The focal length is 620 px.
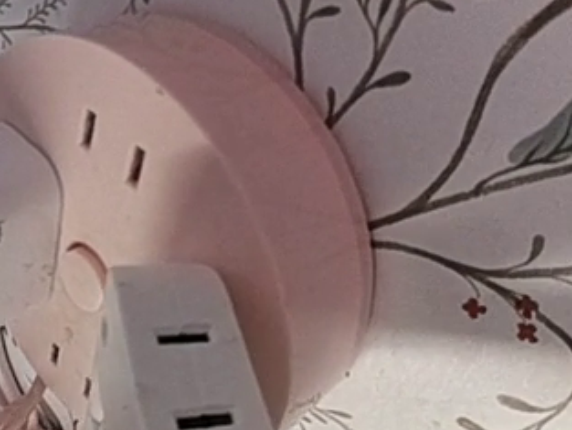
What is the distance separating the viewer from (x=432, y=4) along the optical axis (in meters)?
0.094

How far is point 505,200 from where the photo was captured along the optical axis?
99 mm

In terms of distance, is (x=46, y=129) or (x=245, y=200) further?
(x=46, y=129)

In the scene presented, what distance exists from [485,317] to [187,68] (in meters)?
0.067

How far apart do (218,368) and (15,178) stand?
0.189ft

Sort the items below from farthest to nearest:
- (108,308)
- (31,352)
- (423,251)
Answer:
1. (31,352)
2. (423,251)
3. (108,308)

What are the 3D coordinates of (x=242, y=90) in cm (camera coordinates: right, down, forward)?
(-0.7, -2.0, 10.1)

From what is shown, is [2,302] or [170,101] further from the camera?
[2,302]

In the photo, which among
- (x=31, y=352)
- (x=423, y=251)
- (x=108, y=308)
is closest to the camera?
(x=108, y=308)

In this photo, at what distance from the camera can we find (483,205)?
10.1 cm

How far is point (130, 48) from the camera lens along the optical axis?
9.7 cm

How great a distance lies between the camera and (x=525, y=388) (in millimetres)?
108

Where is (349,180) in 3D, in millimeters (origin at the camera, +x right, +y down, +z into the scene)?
(11, -6, 110)

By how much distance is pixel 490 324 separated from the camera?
108 millimetres

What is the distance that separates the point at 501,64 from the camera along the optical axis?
9.1cm

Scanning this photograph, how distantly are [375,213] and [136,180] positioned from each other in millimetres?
43

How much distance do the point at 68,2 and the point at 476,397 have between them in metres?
0.127

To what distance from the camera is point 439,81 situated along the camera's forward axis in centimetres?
9.8

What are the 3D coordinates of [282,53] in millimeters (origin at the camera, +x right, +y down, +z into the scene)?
(0, -30, 113)

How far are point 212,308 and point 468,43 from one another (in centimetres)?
5.6

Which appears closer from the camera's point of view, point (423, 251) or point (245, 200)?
point (245, 200)

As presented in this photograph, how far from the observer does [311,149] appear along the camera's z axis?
10.4 centimetres

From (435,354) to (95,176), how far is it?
0.236 ft
